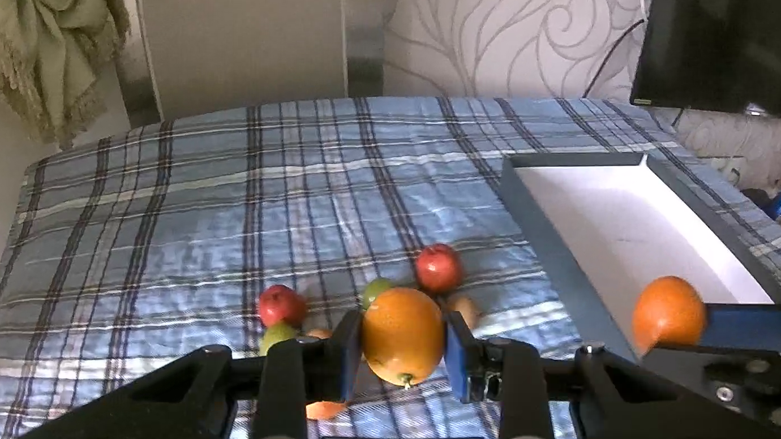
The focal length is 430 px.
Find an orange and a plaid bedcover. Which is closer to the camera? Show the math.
Orange: at (403, 333), depth ≈ 13.2 cm
Plaid bedcover: at (145, 246), depth ≈ 32.0 cm
Compare the depths: 13.2 < 32.0
Answer: orange
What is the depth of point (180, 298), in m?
0.279
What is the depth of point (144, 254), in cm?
31.3
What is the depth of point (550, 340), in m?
0.260
